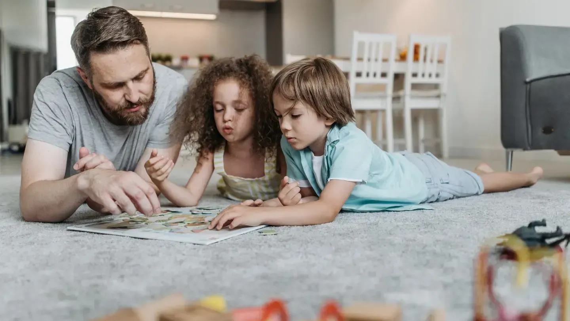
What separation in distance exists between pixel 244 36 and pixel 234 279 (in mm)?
6294

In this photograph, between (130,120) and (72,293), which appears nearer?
(72,293)

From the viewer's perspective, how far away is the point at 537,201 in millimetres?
1575

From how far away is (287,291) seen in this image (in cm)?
72

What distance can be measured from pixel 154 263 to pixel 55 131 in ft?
2.16

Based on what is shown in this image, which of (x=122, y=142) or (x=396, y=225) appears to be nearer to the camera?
(x=396, y=225)

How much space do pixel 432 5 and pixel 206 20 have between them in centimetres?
316

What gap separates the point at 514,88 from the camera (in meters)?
2.25

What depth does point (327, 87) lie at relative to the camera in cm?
135

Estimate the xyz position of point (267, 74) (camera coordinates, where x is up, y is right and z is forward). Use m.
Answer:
(0.27, -0.05, 1.61)

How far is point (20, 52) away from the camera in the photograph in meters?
5.68

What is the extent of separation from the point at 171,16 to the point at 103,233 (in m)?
5.69

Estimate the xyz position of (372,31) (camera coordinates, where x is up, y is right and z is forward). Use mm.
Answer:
(1404, 958, 5539)

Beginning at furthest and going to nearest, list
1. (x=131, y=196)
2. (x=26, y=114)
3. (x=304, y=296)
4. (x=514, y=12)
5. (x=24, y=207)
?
(x=26, y=114) → (x=514, y=12) → (x=24, y=207) → (x=131, y=196) → (x=304, y=296)

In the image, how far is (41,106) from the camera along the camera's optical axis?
1.36 meters

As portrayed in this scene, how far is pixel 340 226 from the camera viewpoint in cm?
121

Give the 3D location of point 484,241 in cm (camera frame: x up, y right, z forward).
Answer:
(-16, 39, 100)

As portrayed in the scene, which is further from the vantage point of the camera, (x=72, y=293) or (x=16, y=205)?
(x=16, y=205)

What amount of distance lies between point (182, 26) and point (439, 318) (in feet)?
21.4

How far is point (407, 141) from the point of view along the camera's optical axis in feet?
13.4

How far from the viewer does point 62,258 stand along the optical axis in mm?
935

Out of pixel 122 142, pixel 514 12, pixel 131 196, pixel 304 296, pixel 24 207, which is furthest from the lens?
pixel 514 12

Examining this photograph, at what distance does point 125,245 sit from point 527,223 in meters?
0.92
